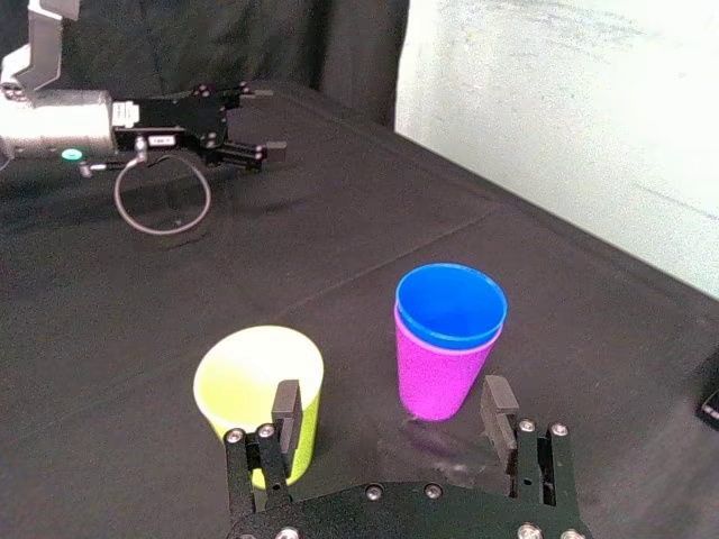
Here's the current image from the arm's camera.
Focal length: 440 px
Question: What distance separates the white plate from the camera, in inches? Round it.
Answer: I can't find the white plate in this picture.

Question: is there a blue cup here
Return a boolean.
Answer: true

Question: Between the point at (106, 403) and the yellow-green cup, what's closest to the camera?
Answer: The yellow-green cup is closest.

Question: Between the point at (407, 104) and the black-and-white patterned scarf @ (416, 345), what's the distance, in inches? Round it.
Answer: I'd need a view that shows the black-and-white patterned scarf, and this one doesn't.

